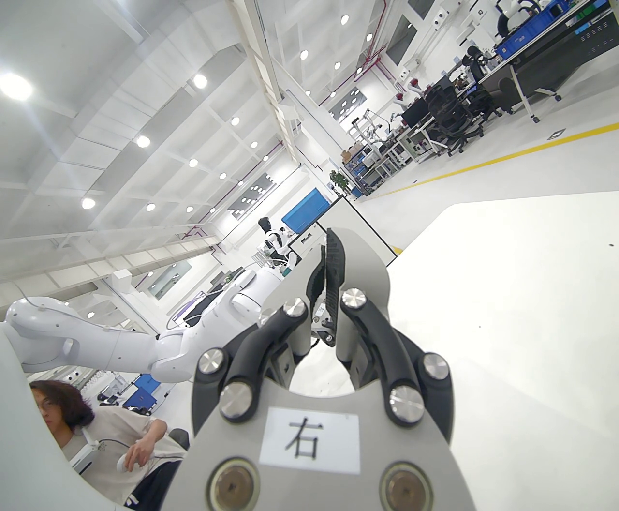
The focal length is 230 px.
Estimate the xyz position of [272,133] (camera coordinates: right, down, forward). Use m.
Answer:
(-1.043, -2.849, 6.087)

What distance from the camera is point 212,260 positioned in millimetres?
6097

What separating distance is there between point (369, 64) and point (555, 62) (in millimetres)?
5250

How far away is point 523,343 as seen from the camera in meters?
0.227

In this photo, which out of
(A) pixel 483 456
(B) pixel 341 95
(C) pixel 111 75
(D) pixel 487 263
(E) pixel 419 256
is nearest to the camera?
(A) pixel 483 456

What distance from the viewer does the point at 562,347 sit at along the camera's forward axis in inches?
7.71

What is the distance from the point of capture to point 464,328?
0.983 feet

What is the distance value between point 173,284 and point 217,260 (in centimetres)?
131.1

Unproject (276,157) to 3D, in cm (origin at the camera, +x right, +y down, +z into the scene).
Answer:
(-98.5, -232.5, 641.9)

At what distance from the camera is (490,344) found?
10.07 inches

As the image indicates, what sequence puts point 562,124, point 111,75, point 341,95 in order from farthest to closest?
point 341,95 → point 111,75 → point 562,124

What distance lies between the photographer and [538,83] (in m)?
2.145

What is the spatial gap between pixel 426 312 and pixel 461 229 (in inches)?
8.55

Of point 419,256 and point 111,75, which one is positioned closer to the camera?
point 419,256

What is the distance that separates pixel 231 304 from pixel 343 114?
679.5 cm

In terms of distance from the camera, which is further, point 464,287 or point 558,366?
point 464,287

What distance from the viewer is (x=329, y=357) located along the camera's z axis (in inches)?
20.21

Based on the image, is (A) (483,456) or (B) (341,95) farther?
(B) (341,95)

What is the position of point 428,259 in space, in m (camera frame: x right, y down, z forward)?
(0.254, 0.039, 0.502)

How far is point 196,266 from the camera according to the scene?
6069 millimetres

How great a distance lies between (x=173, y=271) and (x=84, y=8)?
17.543ft

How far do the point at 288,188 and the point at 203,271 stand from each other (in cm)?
319.9

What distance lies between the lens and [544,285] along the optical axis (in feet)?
0.837
